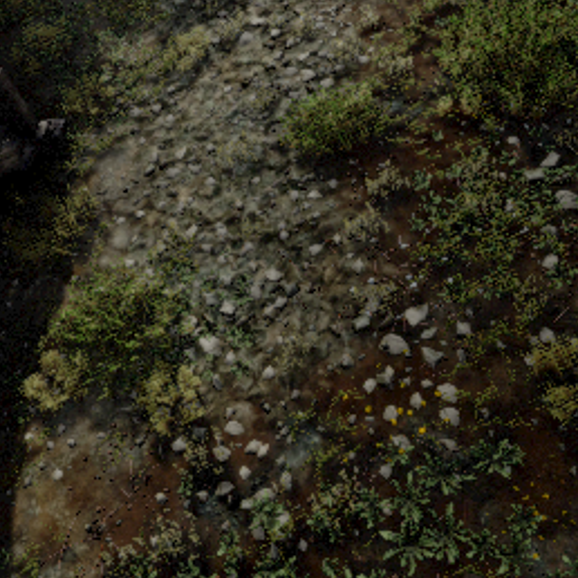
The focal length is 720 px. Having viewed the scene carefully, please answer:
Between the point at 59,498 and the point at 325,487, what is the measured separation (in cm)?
257

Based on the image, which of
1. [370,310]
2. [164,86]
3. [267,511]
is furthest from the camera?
[164,86]

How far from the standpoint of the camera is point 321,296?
7527 mm

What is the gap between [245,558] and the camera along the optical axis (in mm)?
6430

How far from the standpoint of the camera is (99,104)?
1008 cm

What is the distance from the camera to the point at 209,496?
676 cm

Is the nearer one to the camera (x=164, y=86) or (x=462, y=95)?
(x=462, y=95)

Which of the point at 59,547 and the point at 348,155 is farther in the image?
the point at 348,155

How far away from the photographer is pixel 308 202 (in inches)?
322

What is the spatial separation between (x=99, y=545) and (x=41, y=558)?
0.57 m

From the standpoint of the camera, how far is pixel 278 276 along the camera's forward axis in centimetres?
776

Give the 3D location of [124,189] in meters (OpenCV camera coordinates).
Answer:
(-2.13, -1.29, 8.97)

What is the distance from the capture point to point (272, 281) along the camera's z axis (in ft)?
25.4

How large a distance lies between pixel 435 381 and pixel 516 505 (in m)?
1.14

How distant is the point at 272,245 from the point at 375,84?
8.36 feet

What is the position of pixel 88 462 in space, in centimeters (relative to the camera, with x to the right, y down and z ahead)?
(-197, 164, 719)

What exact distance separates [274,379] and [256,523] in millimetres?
1287

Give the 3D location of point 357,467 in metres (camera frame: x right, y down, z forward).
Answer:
(0.54, 1.46, 6.57)

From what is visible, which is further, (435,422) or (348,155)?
(348,155)

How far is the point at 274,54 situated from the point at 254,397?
16.4 feet

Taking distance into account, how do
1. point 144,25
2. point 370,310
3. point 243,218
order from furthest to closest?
1. point 144,25
2. point 243,218
3. point 370,310

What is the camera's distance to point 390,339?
7077mm

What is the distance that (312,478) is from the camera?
6632 millimetres
